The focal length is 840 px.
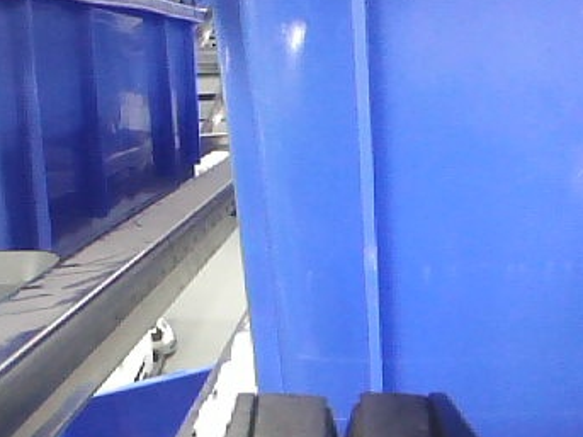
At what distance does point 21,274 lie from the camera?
1.480ft

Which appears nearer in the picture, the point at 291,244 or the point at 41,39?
the point at 291,244

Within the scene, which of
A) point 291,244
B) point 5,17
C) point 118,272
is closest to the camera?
point 291,244

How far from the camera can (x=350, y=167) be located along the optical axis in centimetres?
21.3

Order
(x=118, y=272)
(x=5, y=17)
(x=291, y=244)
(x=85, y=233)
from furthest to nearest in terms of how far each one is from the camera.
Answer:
(x=85, y=233), (x=5, y=17), (x=118, y=272), (x=291, y=244)

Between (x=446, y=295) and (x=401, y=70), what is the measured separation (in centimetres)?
5.9

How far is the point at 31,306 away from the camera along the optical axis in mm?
353

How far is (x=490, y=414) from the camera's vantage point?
0.227 meters

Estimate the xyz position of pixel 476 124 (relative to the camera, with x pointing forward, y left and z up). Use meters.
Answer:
(0.205, -0.046, 0.023)

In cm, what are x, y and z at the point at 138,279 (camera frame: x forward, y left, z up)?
(40.2, 7.2, -2.9)

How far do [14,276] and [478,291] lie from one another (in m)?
0.305

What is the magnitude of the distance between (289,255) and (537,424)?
0.082 meters

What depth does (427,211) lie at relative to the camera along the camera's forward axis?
0.212m

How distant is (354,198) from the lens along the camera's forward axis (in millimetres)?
216

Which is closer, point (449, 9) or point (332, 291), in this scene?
point (449, 9)

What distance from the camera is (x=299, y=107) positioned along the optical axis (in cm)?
21.3

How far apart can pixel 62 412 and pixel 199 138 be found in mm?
554

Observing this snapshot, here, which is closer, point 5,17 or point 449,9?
point 449,9

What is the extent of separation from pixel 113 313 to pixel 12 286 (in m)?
0.102

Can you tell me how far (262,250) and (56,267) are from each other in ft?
0.684

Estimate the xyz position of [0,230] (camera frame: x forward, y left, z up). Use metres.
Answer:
(0.474, 0.158, -0.007)

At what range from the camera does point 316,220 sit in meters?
0.221

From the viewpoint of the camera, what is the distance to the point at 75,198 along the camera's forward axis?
0.549m
